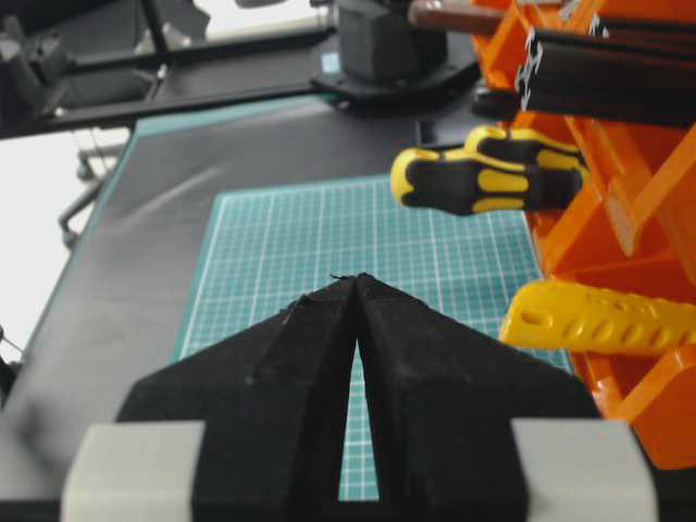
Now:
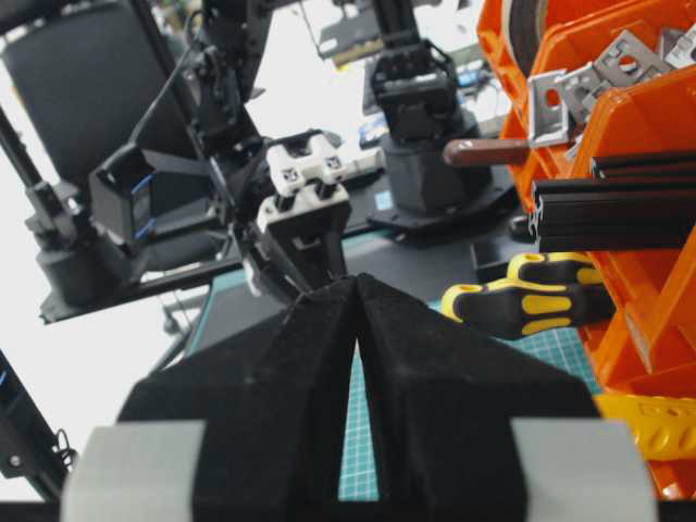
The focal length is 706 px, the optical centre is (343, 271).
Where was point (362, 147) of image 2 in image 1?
[314, 4]
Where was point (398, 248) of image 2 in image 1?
[339, 116]
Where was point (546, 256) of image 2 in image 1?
[508, 132]
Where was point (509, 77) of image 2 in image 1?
out of view
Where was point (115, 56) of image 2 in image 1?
out of view
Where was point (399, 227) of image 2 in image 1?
[343, 94]
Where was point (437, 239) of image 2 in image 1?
[382, 112]
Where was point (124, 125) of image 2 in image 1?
out of view
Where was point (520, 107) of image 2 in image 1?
out of view
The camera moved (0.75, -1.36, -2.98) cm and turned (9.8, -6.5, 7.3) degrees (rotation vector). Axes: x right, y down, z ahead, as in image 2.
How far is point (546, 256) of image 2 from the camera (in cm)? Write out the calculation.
Match in image 1: (508, 132)
Lens distortion: small
Corrected for the turn = (508, 132) rotated by (-9.8, 6.5, -7.3) degrees = (579, 227)
Disparity in x = 579 - 546 = 33 px
Pixels from centre = 579 - 343 = 236 px
Depth = (focal length * move right - pixels from centre * move ahead) / disparity = (706 * 0.75 - 236 * (-2.98)) / 33 = (529.5 - (-703.28)) / 33 = 1232.78 / 33 = 37.4 cm
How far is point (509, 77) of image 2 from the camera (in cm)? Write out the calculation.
Match in image 1: out of view, so can't triangulate
Depth ≈ 43.1 cm
